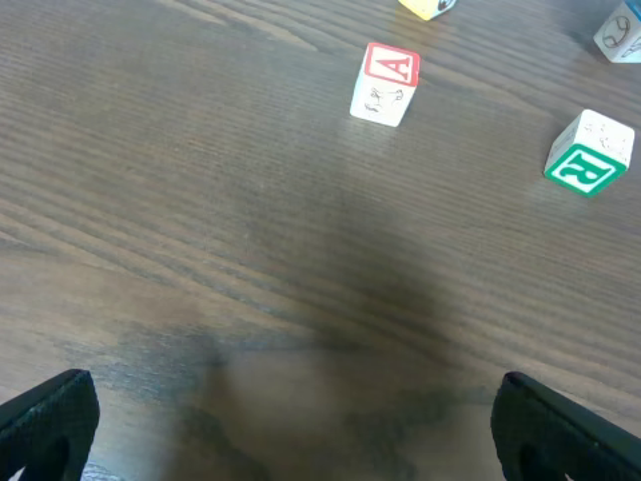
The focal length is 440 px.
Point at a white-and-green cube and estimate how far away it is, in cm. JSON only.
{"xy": [592, 147], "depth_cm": 22.6}
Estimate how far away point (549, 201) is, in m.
0.244
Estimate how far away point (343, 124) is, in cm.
25.1
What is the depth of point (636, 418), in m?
0.190
